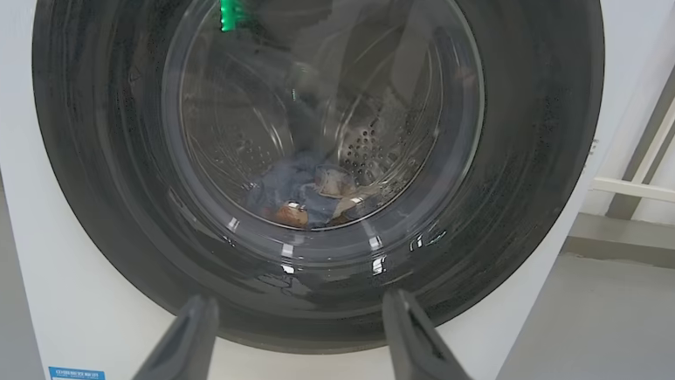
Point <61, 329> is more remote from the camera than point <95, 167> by 0.09 m.
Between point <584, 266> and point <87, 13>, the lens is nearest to point <87, 13>.
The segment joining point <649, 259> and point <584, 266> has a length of 0.20 m.
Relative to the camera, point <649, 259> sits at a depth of 1.29 m.
